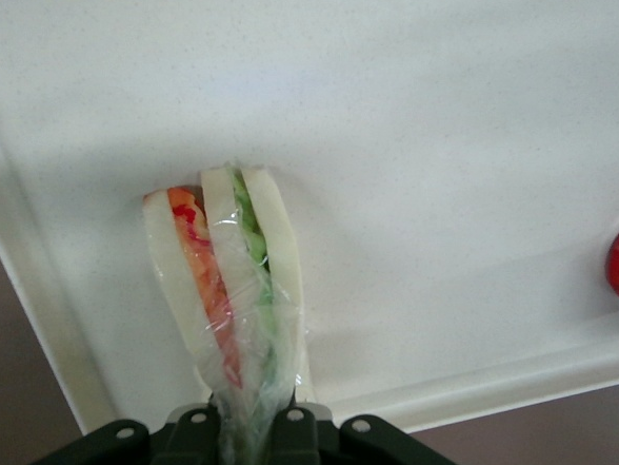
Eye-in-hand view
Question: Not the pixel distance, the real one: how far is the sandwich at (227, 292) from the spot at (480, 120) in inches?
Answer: ~5.0 inches.

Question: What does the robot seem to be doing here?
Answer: It seems to be picking up or putting down a wrapped sandwich with its gripper.

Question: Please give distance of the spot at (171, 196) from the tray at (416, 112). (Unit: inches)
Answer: ~4.1 inches.

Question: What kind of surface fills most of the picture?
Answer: It is a plain white surface with a raised rim, like a tray.

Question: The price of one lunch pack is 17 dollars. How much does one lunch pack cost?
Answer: One lunch pack costs 17 dollars.

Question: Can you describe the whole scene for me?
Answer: A black gripper at the bottom of the view is at the end of a sandwich in clear wrap, with white bread and red and green fillings. Below it is a white tray-like surface with a raised rim. Part of a red object shows at the right edge, and the area outside the rim is brownish grey.

